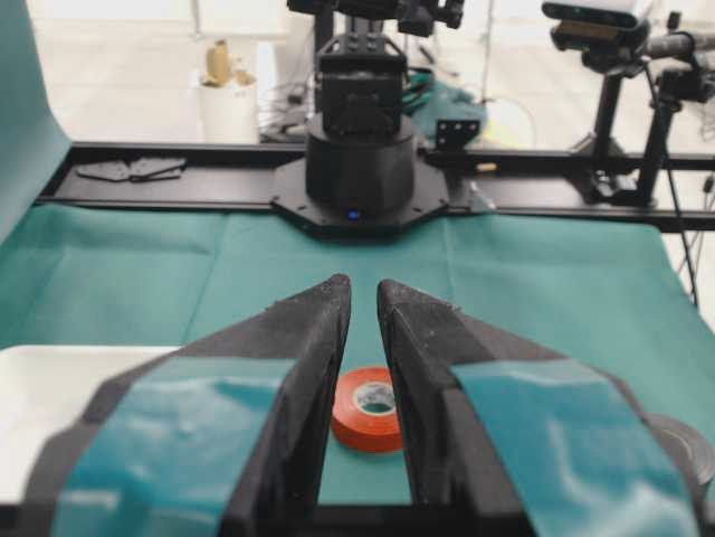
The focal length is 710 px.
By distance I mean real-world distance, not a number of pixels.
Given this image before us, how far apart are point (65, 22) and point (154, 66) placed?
2.776ft

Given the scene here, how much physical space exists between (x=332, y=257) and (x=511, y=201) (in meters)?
0.250

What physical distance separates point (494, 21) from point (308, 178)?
3.580 m

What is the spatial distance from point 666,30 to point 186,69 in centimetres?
332.4

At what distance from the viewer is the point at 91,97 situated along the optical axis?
3.343m

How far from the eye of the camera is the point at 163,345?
1.995ft

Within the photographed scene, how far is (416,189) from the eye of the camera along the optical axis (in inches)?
33.08

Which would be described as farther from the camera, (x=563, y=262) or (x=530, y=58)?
(x=530, y=58)

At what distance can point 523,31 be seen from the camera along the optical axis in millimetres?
4097

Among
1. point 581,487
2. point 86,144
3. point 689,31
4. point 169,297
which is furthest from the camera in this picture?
point 86,144

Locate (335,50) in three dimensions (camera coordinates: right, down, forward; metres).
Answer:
(-0.011, -0.235, 0.783)

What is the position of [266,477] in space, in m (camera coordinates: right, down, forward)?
(-0.010, 0.026, 0.087)

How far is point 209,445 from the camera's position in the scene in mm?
80

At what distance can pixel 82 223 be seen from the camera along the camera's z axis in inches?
30.76

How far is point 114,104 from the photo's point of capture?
326.8 centimetres

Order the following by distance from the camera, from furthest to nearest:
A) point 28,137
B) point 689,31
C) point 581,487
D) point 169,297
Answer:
point 28,137, point 689,31, point 169,297, point 581,487

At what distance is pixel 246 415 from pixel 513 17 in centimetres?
433.7

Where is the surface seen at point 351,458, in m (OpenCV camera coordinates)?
(0.004, 0.137, 0.503)

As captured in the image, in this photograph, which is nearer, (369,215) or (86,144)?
(369,215)

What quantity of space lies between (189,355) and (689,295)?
0.709 m

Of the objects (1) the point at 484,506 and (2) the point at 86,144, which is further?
(2) the point at 86,144

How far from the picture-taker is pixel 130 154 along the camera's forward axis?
952 millimetres

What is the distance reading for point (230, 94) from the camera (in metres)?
2.397
